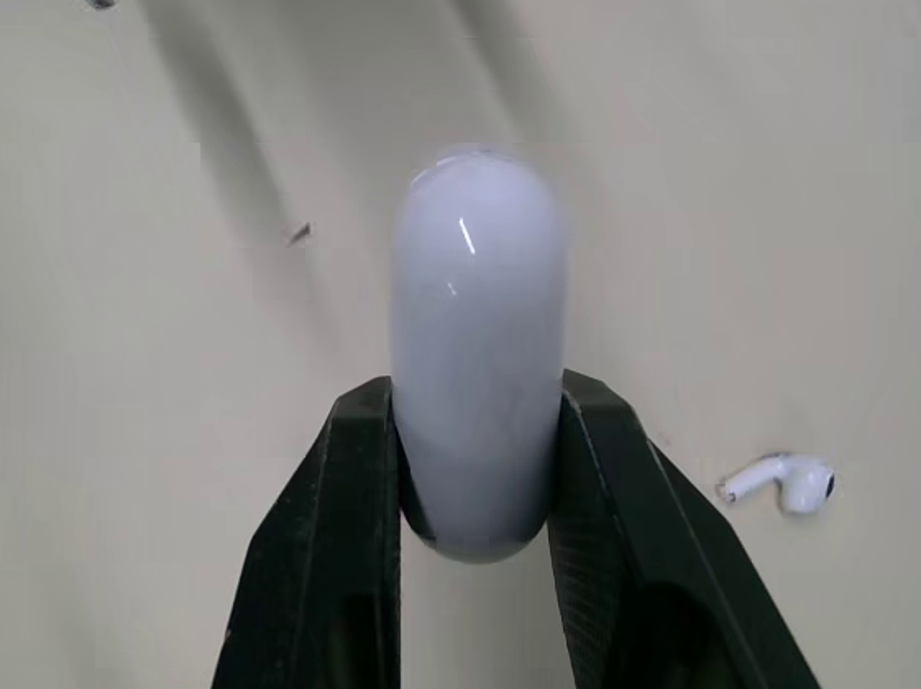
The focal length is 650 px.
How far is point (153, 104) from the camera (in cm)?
18.2
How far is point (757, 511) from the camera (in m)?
0.18
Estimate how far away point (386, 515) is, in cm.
6.4
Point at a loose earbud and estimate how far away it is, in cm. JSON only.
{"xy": [803, 486], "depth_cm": 18.1}
